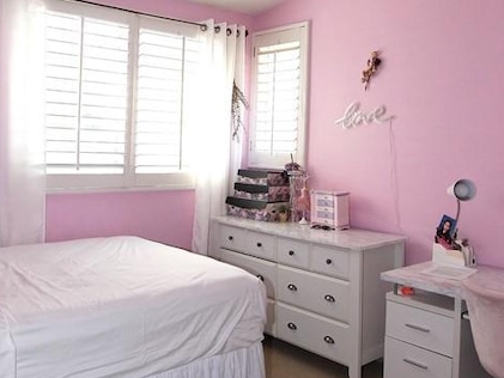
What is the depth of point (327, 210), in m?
3.491
